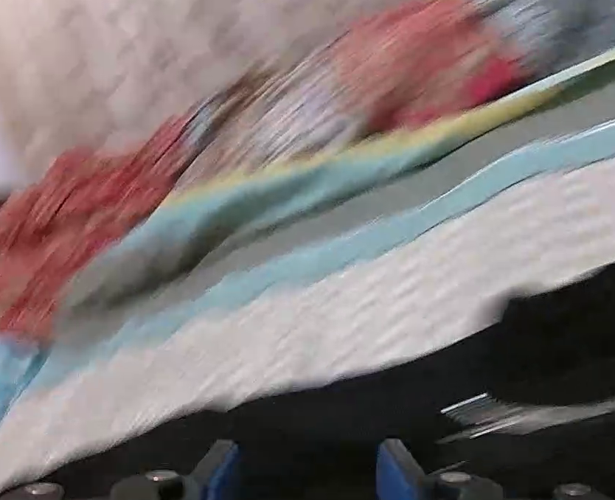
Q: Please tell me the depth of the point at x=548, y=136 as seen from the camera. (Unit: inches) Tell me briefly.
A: Measured from the camera, the point at x=548, y=136 is 20.8 in away.
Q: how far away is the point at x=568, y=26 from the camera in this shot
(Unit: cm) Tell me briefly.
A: The point at x=568, y=26 appears at a camera distance of 67.4 cm.
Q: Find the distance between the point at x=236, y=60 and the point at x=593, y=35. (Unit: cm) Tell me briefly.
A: The distance separating the point at x=236, y=60 and the point at x=593, y=35 is roughly 97.9 cm.
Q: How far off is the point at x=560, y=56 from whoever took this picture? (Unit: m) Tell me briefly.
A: The point at x=560, y=56 sits 0.680 m from the camera.
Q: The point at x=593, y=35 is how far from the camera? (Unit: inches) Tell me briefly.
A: Relative to the camera, the point at x=593, y=35 sits at a depth of 26.1 in.
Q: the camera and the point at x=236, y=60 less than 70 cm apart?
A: No.
